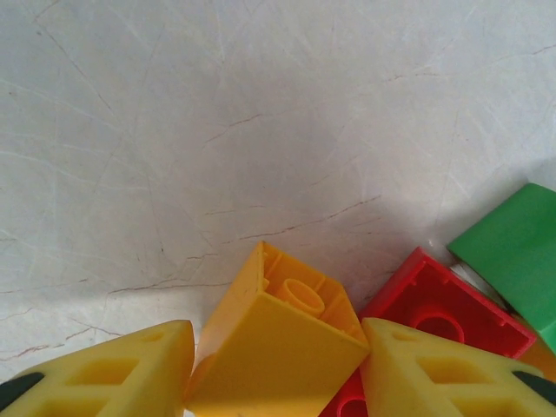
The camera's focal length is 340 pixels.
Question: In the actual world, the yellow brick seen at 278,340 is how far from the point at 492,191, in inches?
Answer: 3.1

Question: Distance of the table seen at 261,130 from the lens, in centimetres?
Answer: 9.6

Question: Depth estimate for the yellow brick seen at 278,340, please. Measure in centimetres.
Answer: 8.0

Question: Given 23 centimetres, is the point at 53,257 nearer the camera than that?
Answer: Yes

